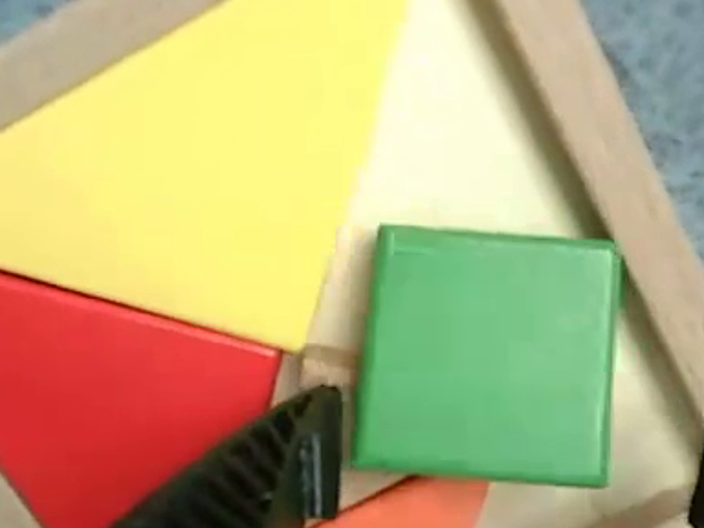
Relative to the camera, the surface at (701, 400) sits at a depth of 0.127 meters.
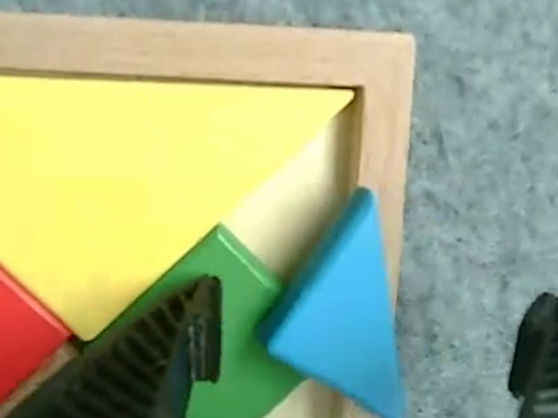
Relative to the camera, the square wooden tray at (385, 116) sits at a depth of 0.123 meters.
